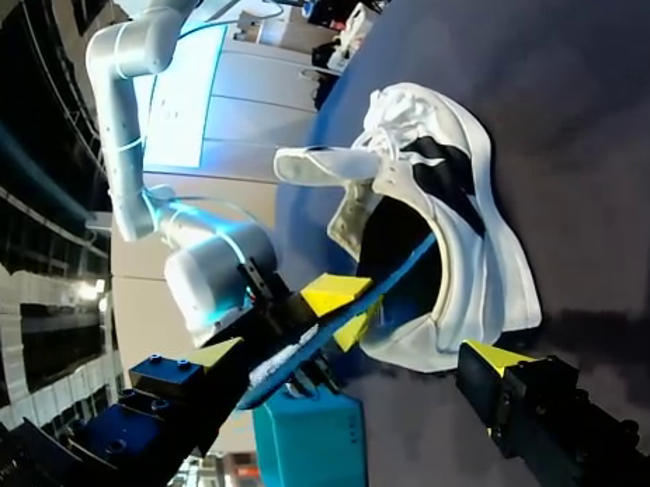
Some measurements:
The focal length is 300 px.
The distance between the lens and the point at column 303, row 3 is 2.06 metres.
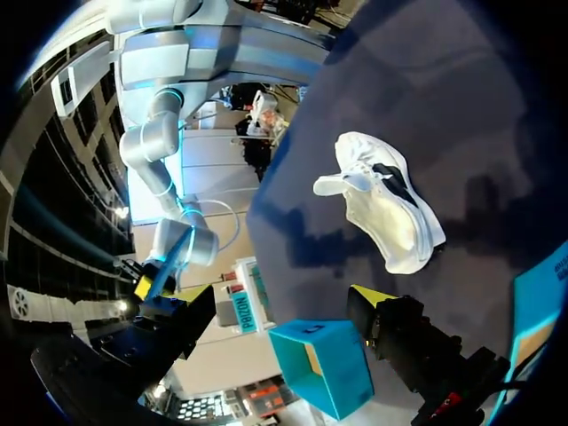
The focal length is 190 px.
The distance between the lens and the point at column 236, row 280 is 1.98 metres.
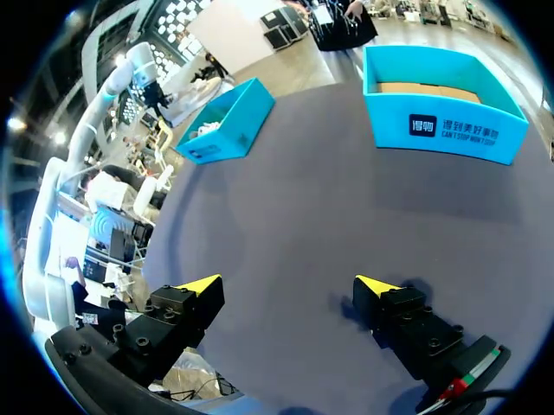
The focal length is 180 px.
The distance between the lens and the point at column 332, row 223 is 0.34 metres.
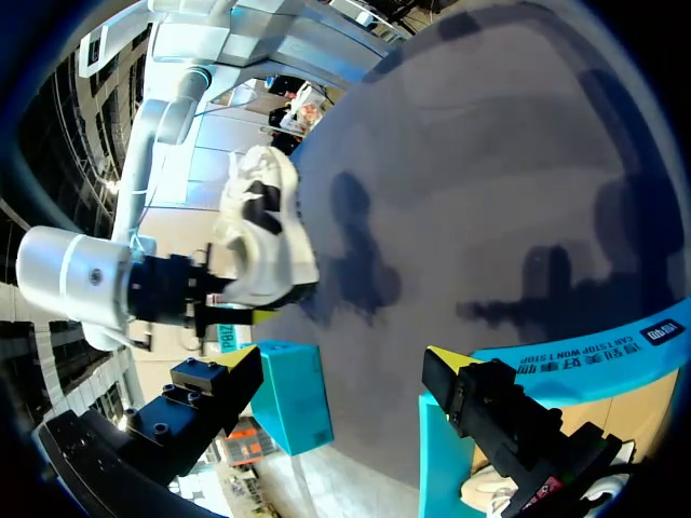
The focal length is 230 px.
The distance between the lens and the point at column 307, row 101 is 1.98 metres.
